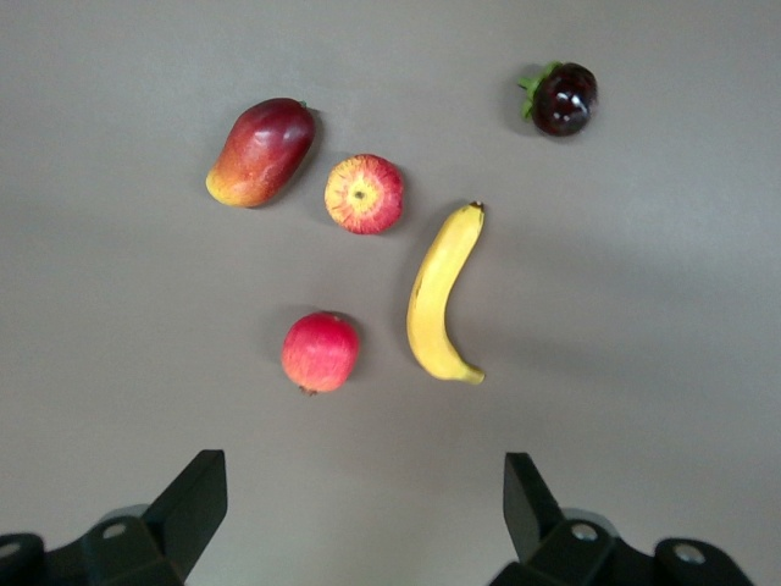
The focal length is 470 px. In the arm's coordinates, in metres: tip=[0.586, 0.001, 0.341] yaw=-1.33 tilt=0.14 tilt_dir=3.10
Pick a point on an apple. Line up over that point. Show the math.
Apple: at (364, 188)
Spot straight below the gripper: (396, 285)
Error right in the picture ≈ -0.025 m
Error up in the picture ≈ 0.101 m
Picture right, in the arm's axes = (cos(yaw), sin(yaw)) = (cos(-1.33), sin(-1.33)) = (0.238, -0.971)
Picture up, in the arm's axes = (-sin(yaw), cos(yaw)) = (0.971, 0.238)
Move = error right · picture right + error up · picture up = -0.025 · (0.238, -0.971) + 0.101 · (0.971, 0.238) = (0.092, 0.048) m
Goal = tip + move = (0.586, 0.001) + (0.092, 0.048) = (0.678, 0.049) m
Length of the move = √(0.092² + 0.048²) = 0.104 m
Already lined up (within 0.02 m)? 0.104 ≥ 0.02, so no
